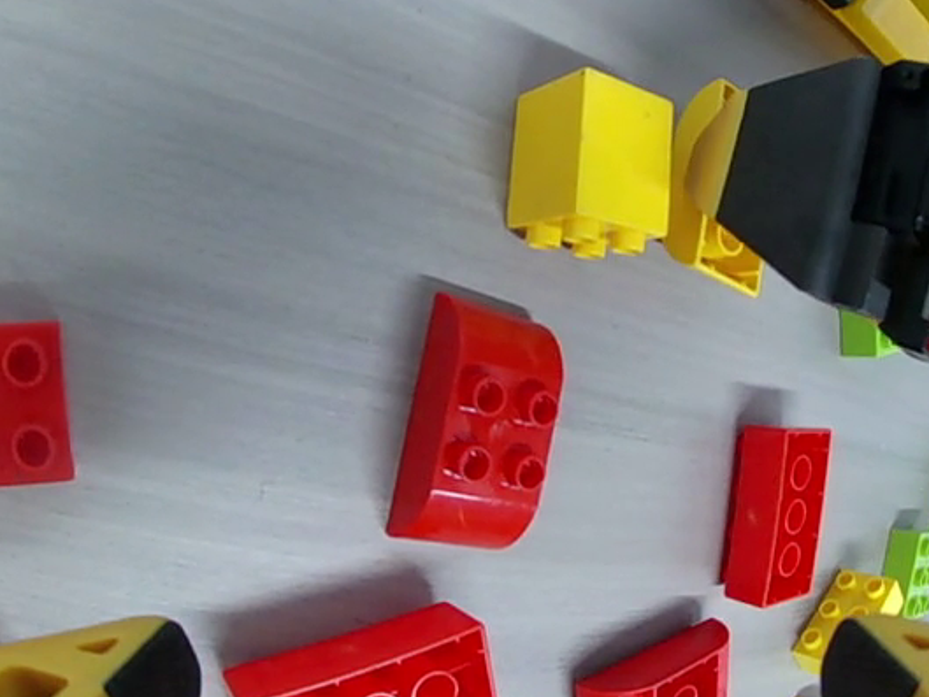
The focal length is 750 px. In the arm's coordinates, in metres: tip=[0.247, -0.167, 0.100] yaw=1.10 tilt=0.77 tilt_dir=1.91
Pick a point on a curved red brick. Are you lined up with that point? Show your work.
Curved red brick: pixel (650, 692)
Spot straight below the gripper: (277, 546)
Offset right in the picture ≈ 0.107 m
Offset up in the picture ≈ -0.059 m
Picture right, in the arm's axes = (cos(yaw), sin(yaw)) = (cos(1.10), sin(1.10)) = (0.454, 0.891)
Picture up, in the arm's axes = (-sin(yaw), cos(yaw)) = (-0.891, 0.454)
Move = offset right × picture right + offset up × picture up = 0.107 × (0.454, 0.891) + (-0.059) × (-0.891, 0.454) = (0.101, 0.069) m
Goal = tip + move = (0.247, -0.167) + (0.101, 0.069) = (0.348, -0.098) m
Distance to move = √(0.101² + 0.069²) = 0.122 m
Lined up (within 0.02 m)? 0.122 ≥ 0.02, so no
